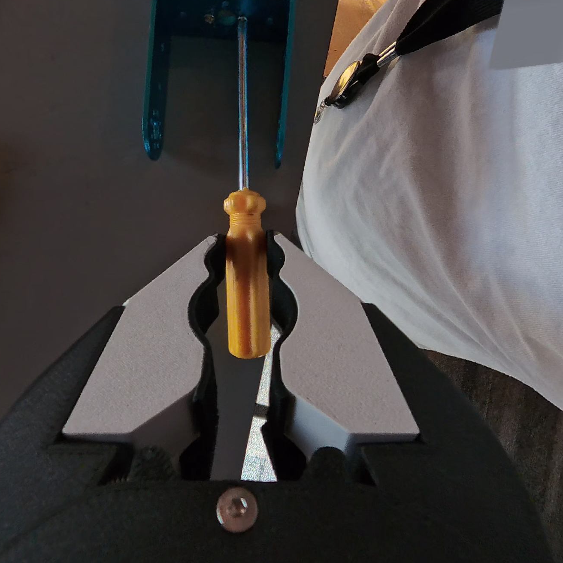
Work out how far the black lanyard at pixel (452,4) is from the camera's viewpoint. 0.155 metres
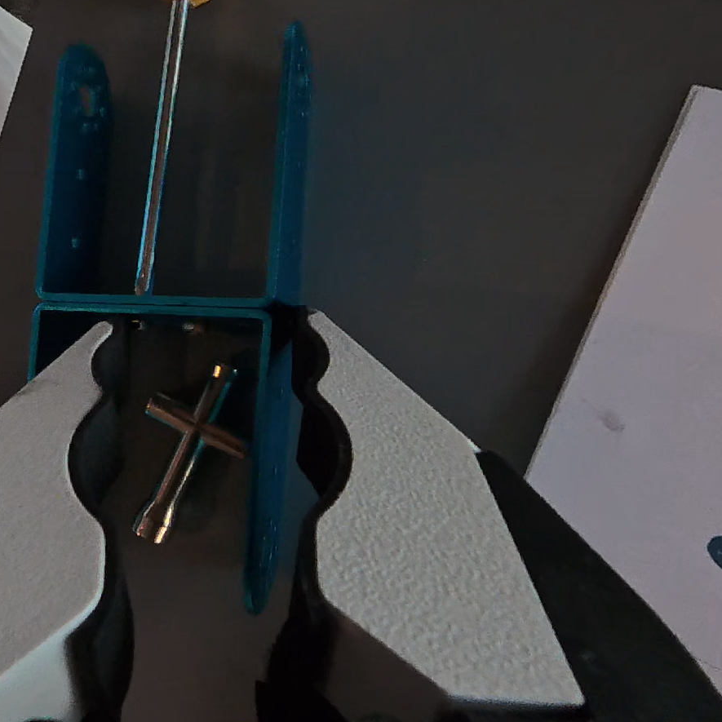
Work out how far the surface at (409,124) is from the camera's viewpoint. 0.159 metres
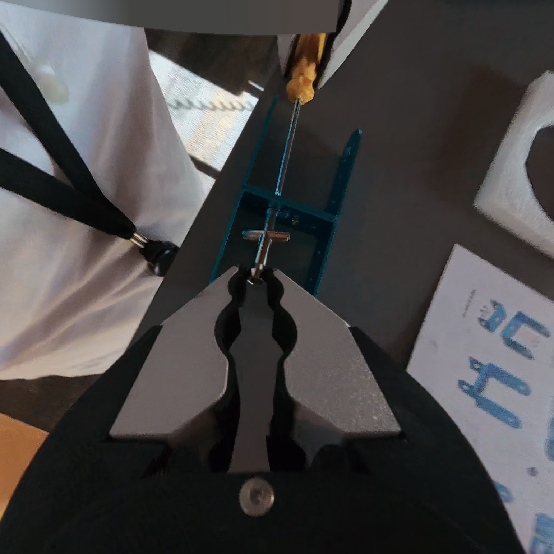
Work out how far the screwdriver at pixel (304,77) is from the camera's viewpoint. 0.188 metres
